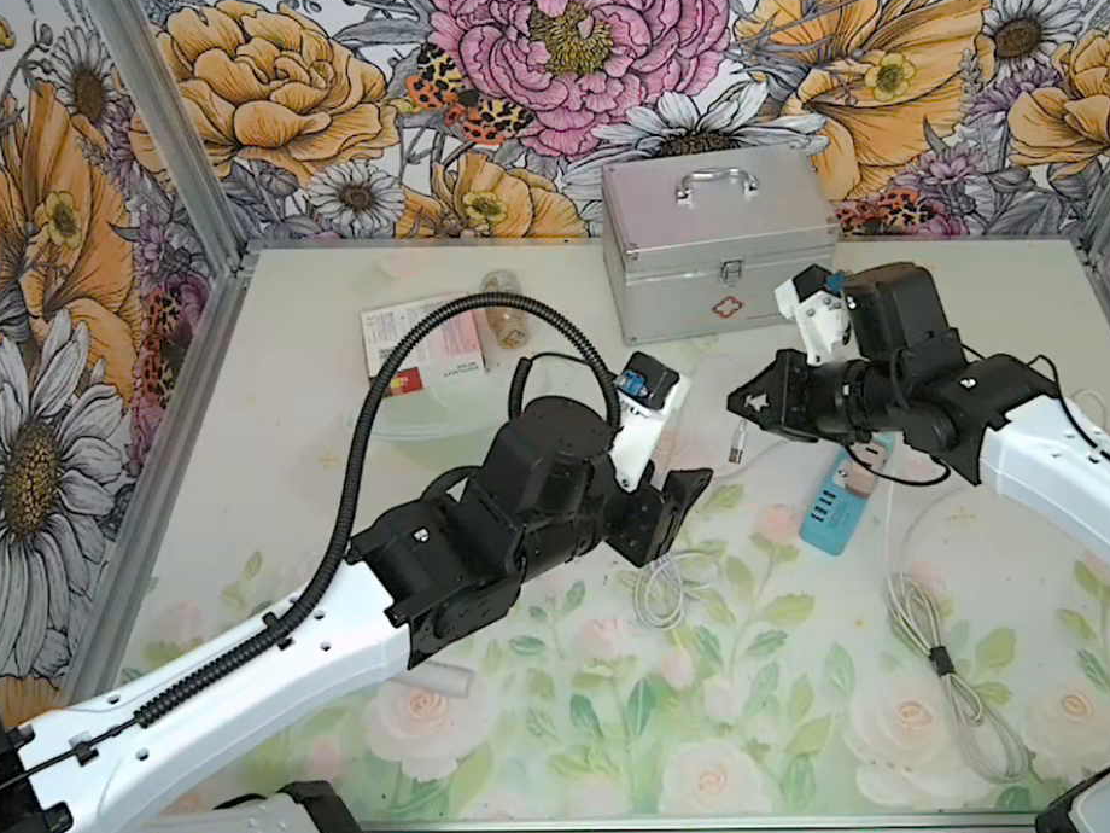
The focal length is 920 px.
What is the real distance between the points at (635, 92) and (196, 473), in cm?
66.7
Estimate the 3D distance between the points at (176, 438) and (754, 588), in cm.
69.5
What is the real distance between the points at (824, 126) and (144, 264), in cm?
83.0
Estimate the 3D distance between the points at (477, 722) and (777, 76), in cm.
76.6
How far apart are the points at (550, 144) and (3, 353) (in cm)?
62.3
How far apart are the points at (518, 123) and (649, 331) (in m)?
0.304
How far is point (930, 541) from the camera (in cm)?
93.8
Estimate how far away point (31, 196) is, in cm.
86.3
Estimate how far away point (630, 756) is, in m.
0.827
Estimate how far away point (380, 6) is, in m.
1.008
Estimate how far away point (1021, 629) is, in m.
0.900
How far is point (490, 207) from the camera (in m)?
1.240
